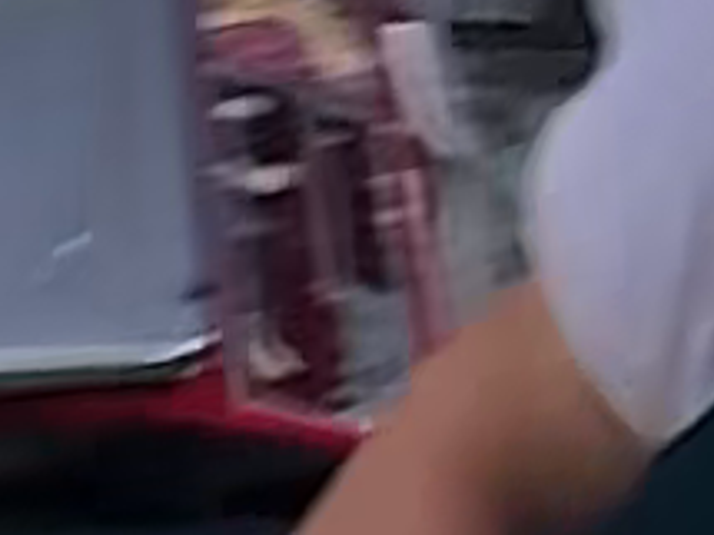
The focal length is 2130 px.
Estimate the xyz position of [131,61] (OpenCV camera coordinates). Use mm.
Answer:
(-79, -72, 740)

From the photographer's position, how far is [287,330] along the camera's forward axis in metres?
0.725

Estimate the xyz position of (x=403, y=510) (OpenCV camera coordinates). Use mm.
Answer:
(11, 57, 514)

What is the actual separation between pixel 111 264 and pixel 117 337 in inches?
1.00

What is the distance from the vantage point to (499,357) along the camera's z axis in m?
0.505

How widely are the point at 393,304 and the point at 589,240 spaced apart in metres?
0.354

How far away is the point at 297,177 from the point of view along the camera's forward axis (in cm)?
77.4

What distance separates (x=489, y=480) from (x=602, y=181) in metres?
0.118

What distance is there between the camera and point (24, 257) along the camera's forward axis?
0.682 meters

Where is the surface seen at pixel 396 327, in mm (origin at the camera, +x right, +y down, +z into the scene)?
(13, 21, 754)

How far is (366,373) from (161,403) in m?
0.082

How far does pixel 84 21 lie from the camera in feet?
2.473

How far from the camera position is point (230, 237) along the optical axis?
0.744m

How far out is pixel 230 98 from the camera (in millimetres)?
782

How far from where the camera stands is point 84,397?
2.218 ft

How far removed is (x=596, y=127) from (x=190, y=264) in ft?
0.935

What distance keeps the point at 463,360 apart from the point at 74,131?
0.804 feet

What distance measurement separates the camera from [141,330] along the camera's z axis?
0.671m
